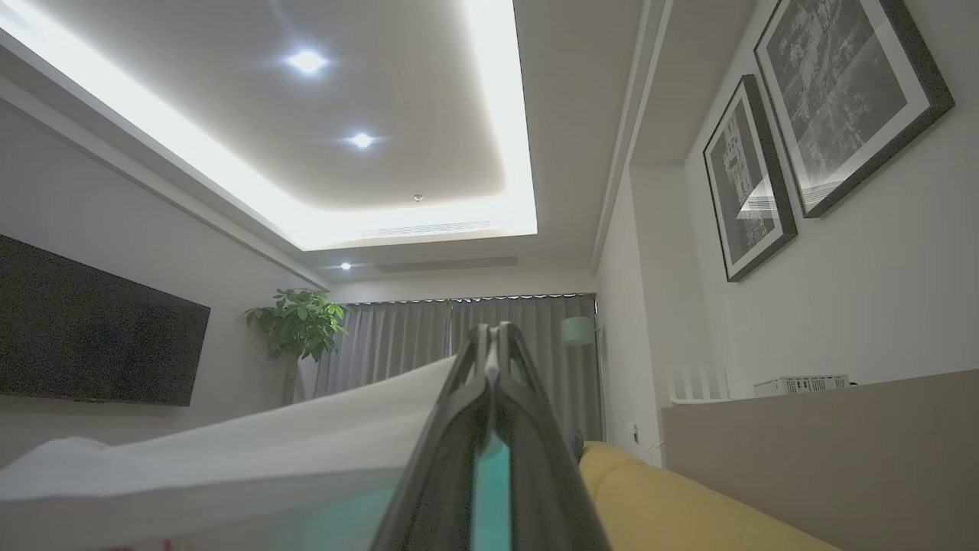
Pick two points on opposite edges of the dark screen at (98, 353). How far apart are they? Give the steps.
Real size ≈ 73.6 cm
Edges: (95, 402), (105, 272)
Size in pixels = sqrt((105 - 95)^2 + (402 - 272)^2) = 130 px
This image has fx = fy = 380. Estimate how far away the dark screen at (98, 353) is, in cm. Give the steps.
Depth = focal length * real size / size in pixels = 380 * 73.6 / 130 = 215.1 cm
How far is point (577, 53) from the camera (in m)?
1.65
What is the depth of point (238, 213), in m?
3.01
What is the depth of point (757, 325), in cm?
131.1
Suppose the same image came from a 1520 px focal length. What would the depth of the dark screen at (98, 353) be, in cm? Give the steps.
Depth = focal length * real size / size in pixels = 1520 * 73.6 / 130 = 860.6 cm
